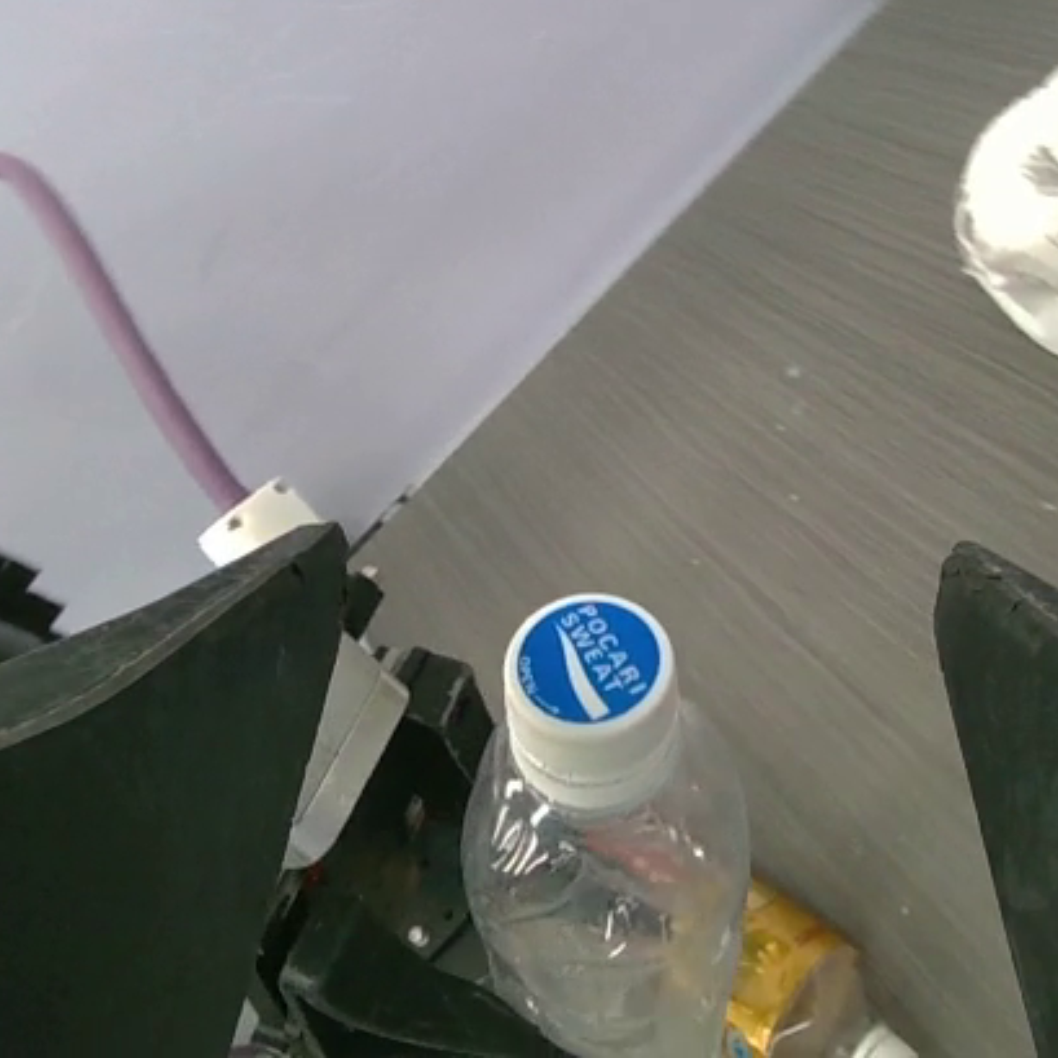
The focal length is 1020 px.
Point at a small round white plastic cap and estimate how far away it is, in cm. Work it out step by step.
Position in the image: (588, 663)
Endpoints: (591, 596), (591, 810)
Apparent span = 810 − 596 = 214 px
Actual span ≈ 3.7 cm
Depth = focal length × actual span / apparent span = 1020 × 3.7 / 214 = 17.6 cm
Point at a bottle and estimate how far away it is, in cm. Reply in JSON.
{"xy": [606, 852], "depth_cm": 19.1}
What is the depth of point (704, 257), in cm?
78.1
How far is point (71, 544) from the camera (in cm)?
77.7
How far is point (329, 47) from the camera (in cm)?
70.4
